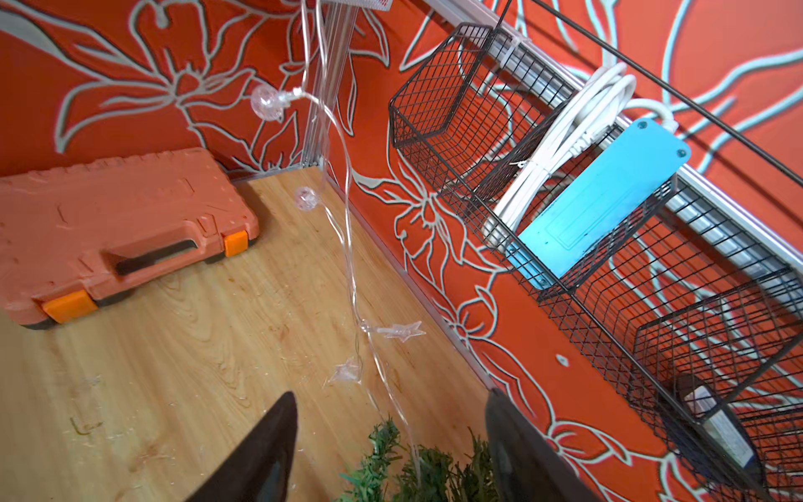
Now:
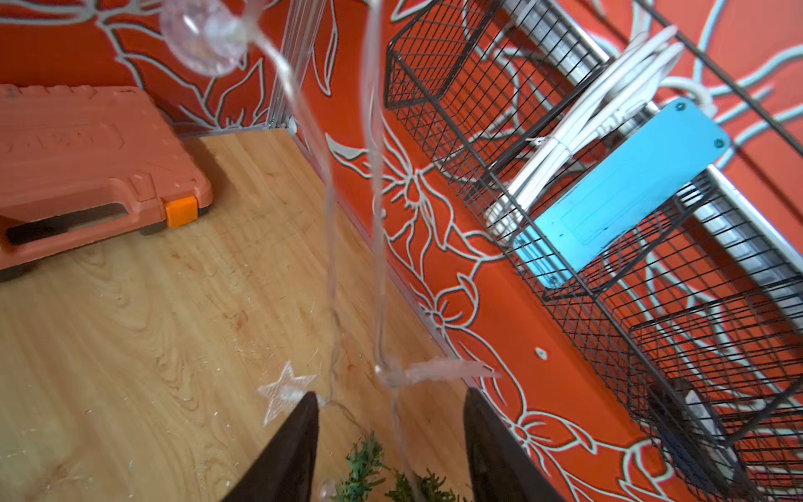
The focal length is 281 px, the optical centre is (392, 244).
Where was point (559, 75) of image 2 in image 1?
[542, 104]
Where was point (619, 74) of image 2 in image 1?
[580, 104]
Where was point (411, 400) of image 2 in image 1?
[436, 407]
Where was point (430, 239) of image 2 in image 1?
[448, 255]
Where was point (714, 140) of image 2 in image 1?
[676, 151]
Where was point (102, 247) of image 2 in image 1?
[178, 275]
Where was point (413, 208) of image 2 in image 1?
[430, 228]
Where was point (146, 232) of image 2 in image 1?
[209, 262]
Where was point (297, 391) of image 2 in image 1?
[331, 395]
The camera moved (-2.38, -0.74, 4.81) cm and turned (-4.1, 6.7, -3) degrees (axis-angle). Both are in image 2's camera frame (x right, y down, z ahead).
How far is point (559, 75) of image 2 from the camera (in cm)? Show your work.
In image 1: (542, 104)
Lens distortion: small, but non-square pixels can throw off triangulation
Depth ≈ 28.5 cm
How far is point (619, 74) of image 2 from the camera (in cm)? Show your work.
In image 1: (580, 104)
Lens distortion: small, but non-square pixels can throw off triangulation
Depth ≈ 19.6 cm
